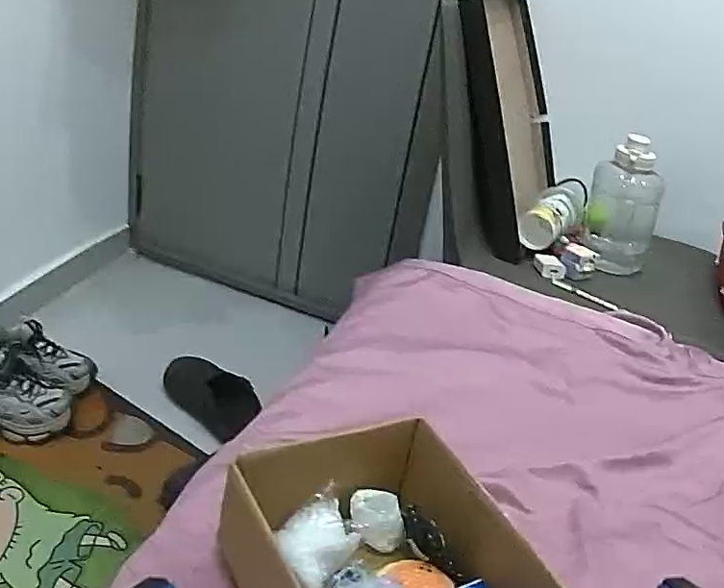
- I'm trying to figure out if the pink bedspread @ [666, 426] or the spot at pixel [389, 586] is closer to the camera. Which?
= spot at pixel [389, 586]
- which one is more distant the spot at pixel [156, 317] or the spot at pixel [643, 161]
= spot at pixel [156, 317]
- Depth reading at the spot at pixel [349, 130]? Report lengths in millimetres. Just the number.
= 1532
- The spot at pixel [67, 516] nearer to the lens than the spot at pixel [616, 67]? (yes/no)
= yes
